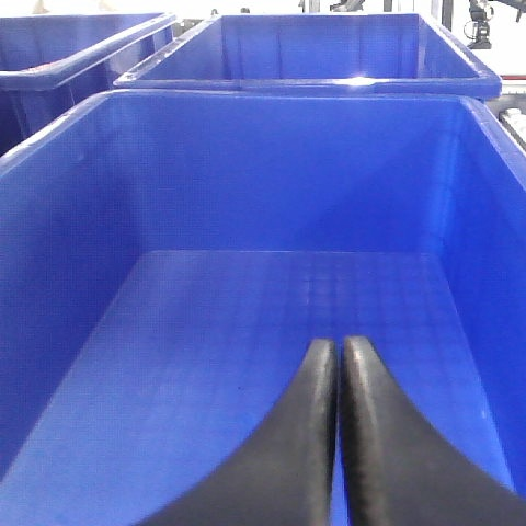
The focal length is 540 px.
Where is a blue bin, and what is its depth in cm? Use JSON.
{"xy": [290, 54], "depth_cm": 91.0}
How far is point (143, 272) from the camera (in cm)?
50.5
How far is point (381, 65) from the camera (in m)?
0.92
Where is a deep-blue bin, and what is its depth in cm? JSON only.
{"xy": [61, 71], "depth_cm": 49.2}
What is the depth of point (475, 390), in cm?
37.7
